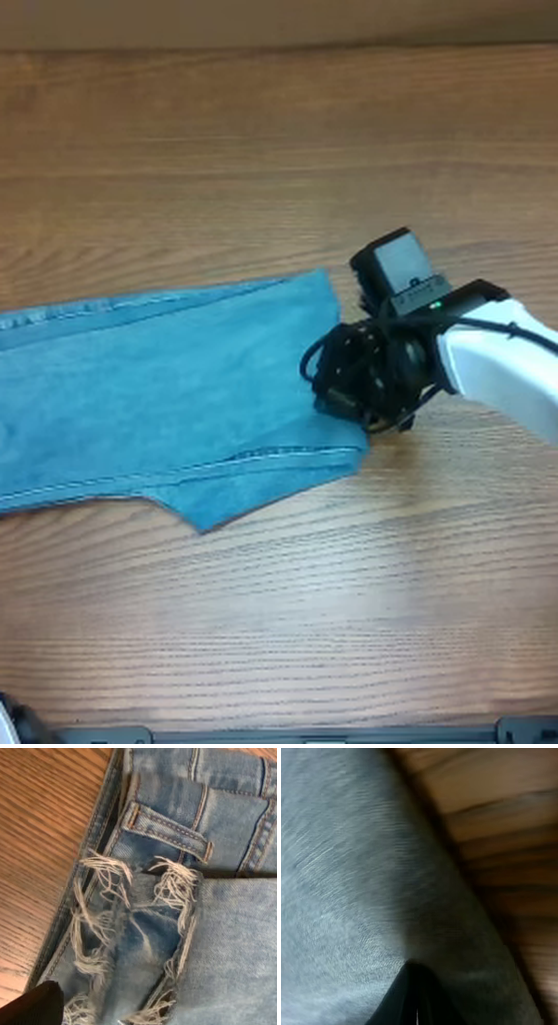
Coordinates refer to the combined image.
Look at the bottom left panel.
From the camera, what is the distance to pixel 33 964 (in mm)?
205

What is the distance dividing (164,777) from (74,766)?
5.1 centimetres

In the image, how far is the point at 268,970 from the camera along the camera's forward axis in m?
0.207

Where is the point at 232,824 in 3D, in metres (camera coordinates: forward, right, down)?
(0.186, 0.060, -0.039)

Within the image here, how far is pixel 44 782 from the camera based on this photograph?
0.587 ft

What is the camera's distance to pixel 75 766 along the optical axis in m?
0.177

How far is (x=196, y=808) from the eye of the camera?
182mm

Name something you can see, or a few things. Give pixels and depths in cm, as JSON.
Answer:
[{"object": "frayed hems", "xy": [176, 887], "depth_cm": 19.0}]

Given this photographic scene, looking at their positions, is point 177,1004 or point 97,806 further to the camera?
point 177,1004

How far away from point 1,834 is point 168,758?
0.106 m

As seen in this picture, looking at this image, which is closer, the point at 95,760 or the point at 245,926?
the point at 95,760

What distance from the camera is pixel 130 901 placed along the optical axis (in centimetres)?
19.2

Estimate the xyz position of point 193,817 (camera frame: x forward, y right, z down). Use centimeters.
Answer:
(18.3, 3.4, -4.2)

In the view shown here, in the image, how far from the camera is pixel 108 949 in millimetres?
199

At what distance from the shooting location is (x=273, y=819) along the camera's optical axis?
18.6 cm

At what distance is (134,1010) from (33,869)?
0.373 feet

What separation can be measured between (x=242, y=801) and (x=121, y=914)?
0.105m
